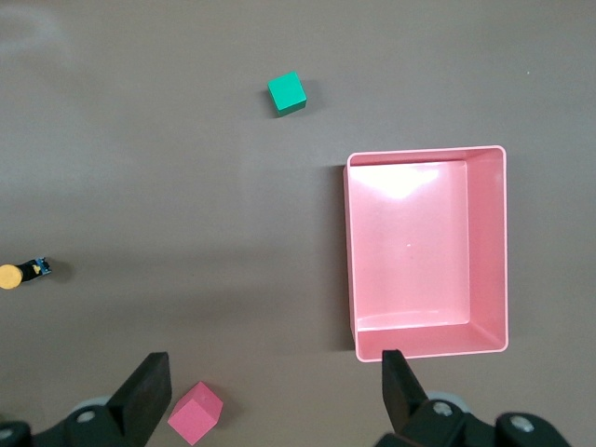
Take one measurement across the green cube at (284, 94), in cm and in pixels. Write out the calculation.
Actual span ≈ 5.0 cm
Opposite edges: (273, 99), (302, 87)
Span in the image = √((302 − 273)² + (99 − 87)²) = 31 px
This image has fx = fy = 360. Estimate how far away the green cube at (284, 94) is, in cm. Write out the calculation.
Distance = focal length × actual span / span in the image = 360 × 5.0 / 31 = 58.1 cm
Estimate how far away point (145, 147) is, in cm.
61.4
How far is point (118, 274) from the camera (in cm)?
63.0
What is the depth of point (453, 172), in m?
0.634
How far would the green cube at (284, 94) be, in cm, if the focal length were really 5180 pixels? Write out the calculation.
Distance = focal length × actual span / span in the image = 5180 × 5.0 / 31 = 835.5 cm
